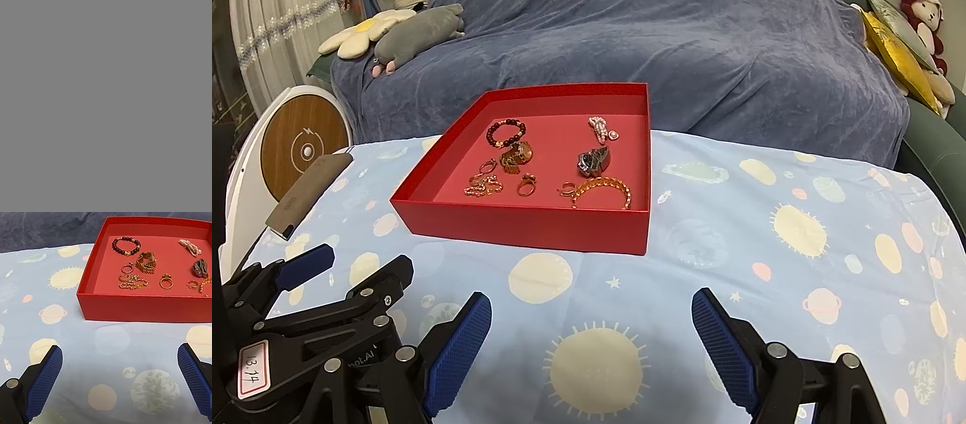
Question: Please report the distance between the lens and the point at (x=42, y=237).
Answer: 29.8 inches.

Question: From this vantage point, how far off is the point at (x=144, y=400)?
Answer: 6.4 inches.

Question: Looking at this photo, what's the depth of the point at (x=108, y=408)?
Answer: 6.3 inches.

Question: I want to know how far the point at (x=126, y=253) is from the camera.
Answer: 12.2 inches.

Question: Please tell me the depth of the point at (x=29, y=345) as seen from the camera.
Answer: 8.5 inches.

Question: I'd like to know how much farther the point at (x=111, y=268) is than the point at (x=58, y=323) from where the camera is.
Answer: 2.4 inches.

